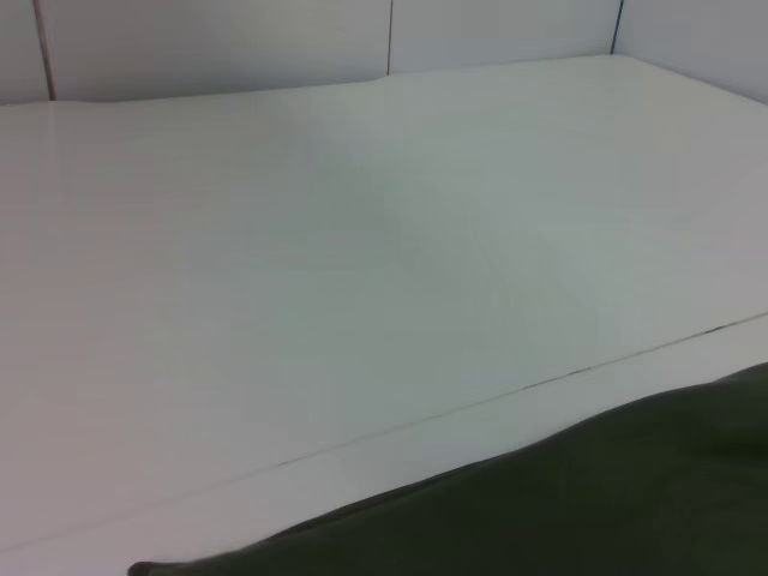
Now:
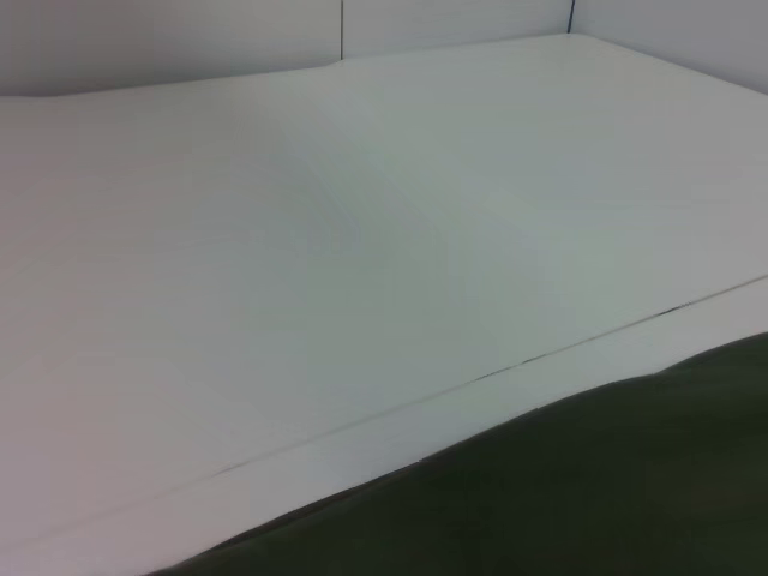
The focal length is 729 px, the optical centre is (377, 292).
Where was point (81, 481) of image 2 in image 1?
[151, 467]
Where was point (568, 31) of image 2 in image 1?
[611, 52]
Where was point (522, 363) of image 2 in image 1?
[570, 374]
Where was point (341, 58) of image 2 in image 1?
[388, 72]
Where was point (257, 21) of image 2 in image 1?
[310, 35]
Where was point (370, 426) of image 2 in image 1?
[422, 428]
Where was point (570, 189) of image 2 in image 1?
[616, 207]
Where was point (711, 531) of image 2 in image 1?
[756, 543]
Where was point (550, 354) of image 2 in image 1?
[597, 367]
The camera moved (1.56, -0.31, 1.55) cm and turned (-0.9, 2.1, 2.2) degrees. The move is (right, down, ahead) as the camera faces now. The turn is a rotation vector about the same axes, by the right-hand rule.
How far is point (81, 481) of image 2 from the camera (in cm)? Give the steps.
Match in image 1: (151, 467)
Lens distortion: small
With the camera's turn undone = (151, 467) rotated by (0.9, -2.1, -2.2) degrees = (129, 466)
Disparity in x = 129 - 81 = 48 px
Pixels from centre = 129 - 377 = -248 px
Depth = (focal length * move right - pixels from centre * move ahead) / disparity = (729 * 1.56 - (-248) * 1.55) / 48 = (1137.24 - (-384.4)) / 48 = 1521.64 / 48 = 31.7 cm
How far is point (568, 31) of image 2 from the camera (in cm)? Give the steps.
Match in image 1: (611, 52)
Lens distortion: small
With the camera's turn undone = (611, 52) rotated by (0.9, -2.1, -2.2) degrees = (574, 34)
Disparity in x = 574 - 568 = 6 px, too small to triangulate
Estimated depth ≈ 108.2 cm
